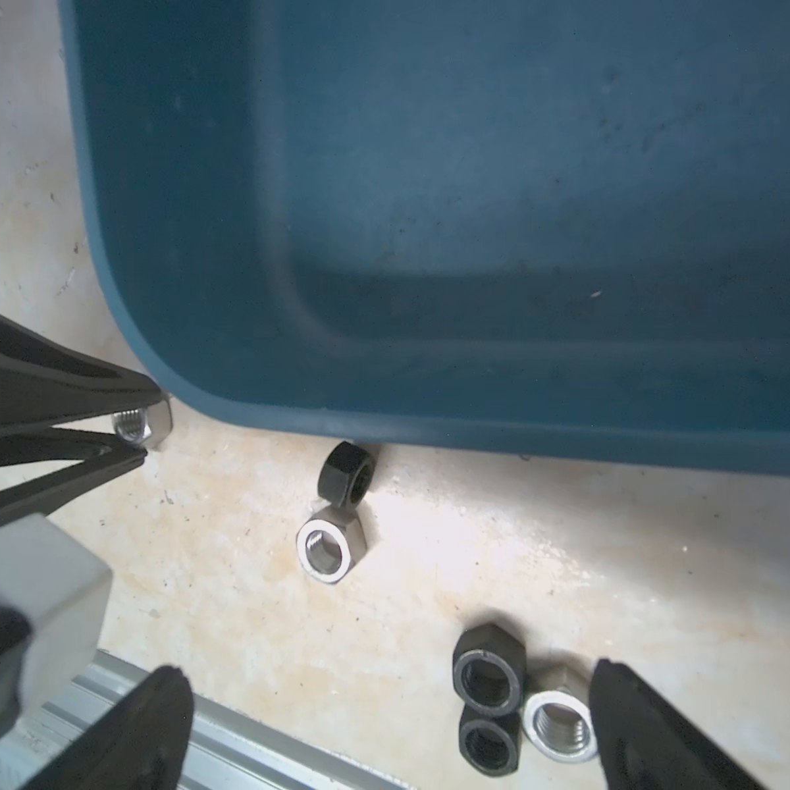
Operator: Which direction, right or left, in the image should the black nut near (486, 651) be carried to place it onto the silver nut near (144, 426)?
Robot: Left.
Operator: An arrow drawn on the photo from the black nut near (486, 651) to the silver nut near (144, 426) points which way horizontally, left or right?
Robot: Left.
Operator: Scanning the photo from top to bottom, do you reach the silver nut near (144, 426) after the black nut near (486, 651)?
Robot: No.
